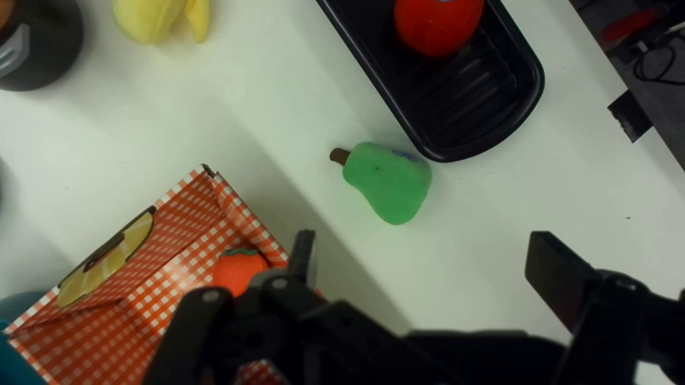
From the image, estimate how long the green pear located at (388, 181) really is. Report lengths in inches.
3.2 in
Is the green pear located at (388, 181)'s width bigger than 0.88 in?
yes
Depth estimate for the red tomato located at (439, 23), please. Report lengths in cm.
33.9 cm
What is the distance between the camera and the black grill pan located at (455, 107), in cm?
40.3 cm
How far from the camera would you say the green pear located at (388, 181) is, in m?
0.343 m
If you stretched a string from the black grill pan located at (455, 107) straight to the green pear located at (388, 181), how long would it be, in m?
0.124 m
